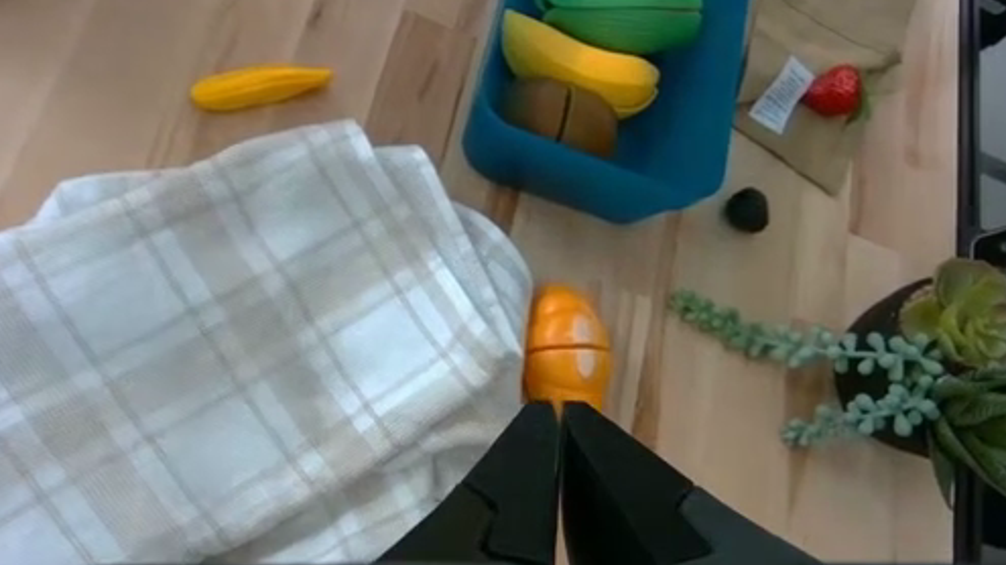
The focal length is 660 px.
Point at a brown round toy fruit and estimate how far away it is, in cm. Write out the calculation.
Position in the image: (555, 110)
Edge pixels: (509, 95), (617, 131)
Size in pixels = √((617 − 509)² + (131 − 95)²) = 114 px
Physical size ≈ 5.7 cm
Depth = focal length × physical size / size in pixels = 660 × 5.7 / 114 = 33.0 cm
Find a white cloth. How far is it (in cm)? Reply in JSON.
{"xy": [190, 374], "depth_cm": 26.4}
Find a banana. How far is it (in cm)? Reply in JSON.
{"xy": [547, 53], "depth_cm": 34.1}
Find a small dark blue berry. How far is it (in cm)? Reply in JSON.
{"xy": [744, 212], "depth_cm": 38.6}
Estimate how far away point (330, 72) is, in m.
0.32
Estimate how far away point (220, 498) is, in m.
0.26
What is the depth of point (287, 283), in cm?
28.3
